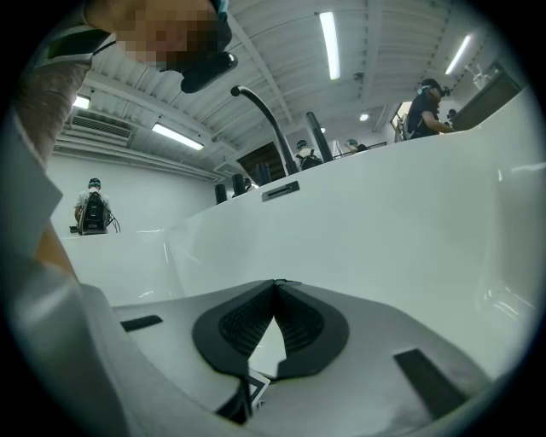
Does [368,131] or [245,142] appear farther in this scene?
[368,131]

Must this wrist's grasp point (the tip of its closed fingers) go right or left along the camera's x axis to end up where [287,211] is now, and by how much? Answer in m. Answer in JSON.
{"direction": "right", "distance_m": 0.043}

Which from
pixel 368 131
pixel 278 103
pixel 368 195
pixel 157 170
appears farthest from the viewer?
pixel 368 131

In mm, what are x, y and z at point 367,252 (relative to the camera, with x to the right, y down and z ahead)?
(214, 80, 253)

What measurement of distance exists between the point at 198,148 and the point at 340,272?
336.8 centimetres

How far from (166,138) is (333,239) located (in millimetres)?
3692

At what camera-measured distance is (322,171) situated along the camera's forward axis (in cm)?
30.9

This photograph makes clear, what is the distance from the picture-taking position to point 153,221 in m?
2.422

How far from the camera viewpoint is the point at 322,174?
1.013 ft

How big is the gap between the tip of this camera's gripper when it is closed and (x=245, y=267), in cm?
31.6

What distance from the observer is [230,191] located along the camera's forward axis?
5060 mm

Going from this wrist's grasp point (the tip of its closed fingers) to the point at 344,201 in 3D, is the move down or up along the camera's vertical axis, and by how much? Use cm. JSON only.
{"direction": "up", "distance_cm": 9.0}

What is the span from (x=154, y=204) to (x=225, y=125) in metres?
2.553

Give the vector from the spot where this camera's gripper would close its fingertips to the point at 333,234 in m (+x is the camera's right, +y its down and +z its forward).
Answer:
(0.150, -0.013, 0.182)

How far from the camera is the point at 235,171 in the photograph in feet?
14.648

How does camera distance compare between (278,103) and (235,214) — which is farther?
(278,103)

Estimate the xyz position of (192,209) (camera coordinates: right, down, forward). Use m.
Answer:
(-2.436, -0.234, 3.500)

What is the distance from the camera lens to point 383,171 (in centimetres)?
24.6

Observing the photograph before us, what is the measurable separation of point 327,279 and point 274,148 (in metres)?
3.983

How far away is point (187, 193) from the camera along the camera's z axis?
3.430 m

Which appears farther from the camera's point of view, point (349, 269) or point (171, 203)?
point (171, 203)

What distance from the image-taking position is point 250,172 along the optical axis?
428.0 centimetres

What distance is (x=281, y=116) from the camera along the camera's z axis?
8.555 feet

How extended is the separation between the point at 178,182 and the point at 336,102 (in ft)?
15.335

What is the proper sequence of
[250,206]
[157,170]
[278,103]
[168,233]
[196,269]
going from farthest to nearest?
[157,170], [278,103], [168,233], [196,269], [250,206]

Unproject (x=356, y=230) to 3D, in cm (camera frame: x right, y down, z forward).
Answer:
(19.0, 3.1, 26.8)

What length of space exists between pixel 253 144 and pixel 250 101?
1.152m
